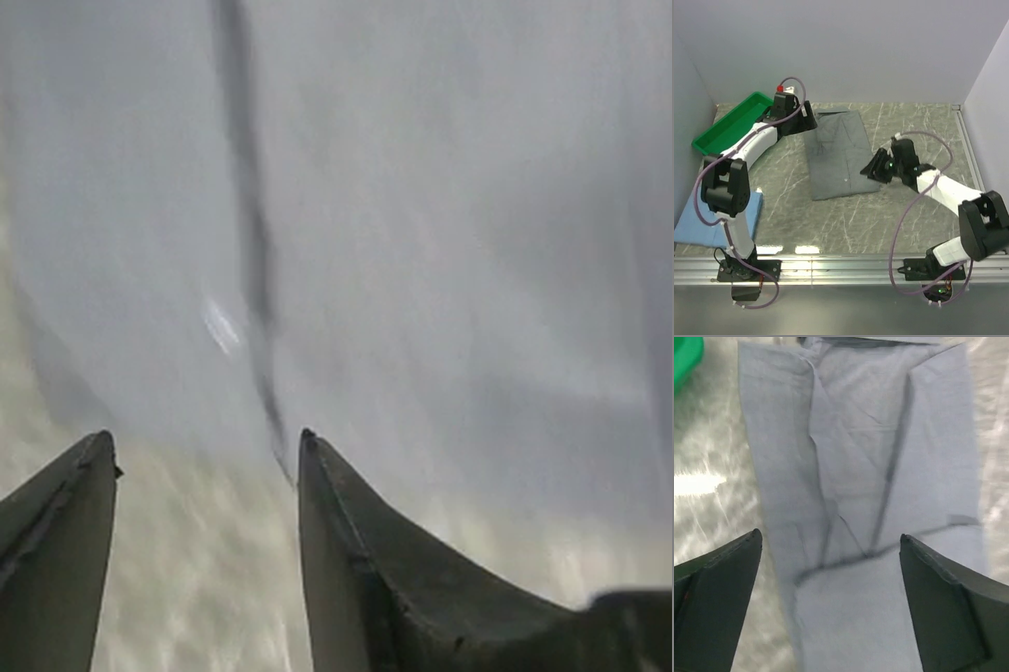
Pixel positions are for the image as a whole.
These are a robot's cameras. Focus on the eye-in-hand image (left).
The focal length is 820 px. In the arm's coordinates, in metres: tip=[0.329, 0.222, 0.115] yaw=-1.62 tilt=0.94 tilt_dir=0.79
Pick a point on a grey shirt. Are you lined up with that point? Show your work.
Grey shirt: at (485, 172)
Where the gripper would land if it went straight down: (484, 345)
Offset right in the image ≈ -0.003 m
Offset up in the image ≈ 0.044 m
Image right, in the arm's axes = (cos(yaw), sin(yaw)) = (cos(-1.62), sin(-1.62)) = (-0.049, -0.999)
Image up, in the arm's axes = (-sin(yaw), cos(yaw)) = (0.999, -0.049)
Move = offset right × image right + offset up × image up = -0.003 × (-0.049, -0.999) + 0.044 × (0.999, -0.049) = (0.044, 0.001) m
New position = tip + move = (0.329, 0.222) + (0.044, 0.001) = (0.373, 0.223) m
Distance to move = √(0.044² + 0.001²) = 0.044 m
Lined up (within 0.02 m)? 0.044 ≥ 0.02, so no
